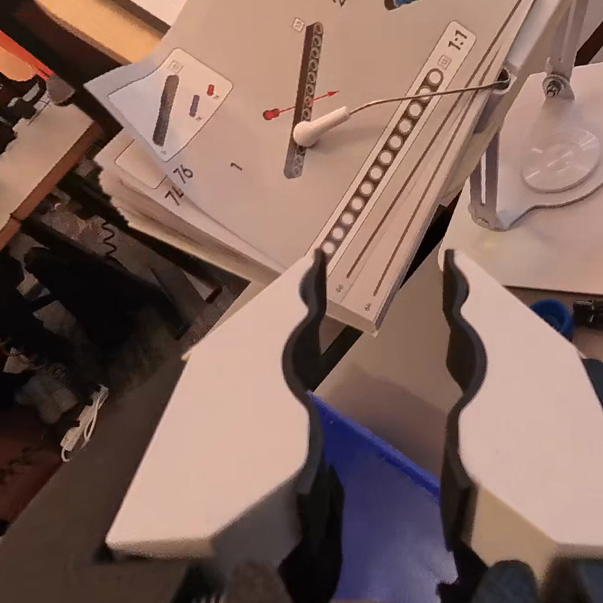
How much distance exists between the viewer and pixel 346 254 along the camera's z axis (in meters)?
0.217

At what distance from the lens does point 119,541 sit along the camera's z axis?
2.65 inches

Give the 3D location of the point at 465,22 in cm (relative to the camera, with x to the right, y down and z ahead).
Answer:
(7.3, -12.0, 20.4)

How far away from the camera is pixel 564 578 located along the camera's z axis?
56mm

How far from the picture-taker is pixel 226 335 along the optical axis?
10.4cm

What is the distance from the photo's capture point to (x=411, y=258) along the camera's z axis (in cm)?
21.8

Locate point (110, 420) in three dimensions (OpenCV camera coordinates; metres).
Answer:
(-0.030, 0.019, 0.087)

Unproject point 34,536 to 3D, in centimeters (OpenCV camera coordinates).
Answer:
(-3.3, 3.0, 7.0)

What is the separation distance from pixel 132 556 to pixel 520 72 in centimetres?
23.4

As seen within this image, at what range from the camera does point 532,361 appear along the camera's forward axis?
0.086m

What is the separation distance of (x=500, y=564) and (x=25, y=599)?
5.6cm

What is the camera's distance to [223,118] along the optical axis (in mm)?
222

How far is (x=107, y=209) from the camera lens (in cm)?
186.4

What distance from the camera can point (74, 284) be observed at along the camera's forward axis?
204.2 centimetres
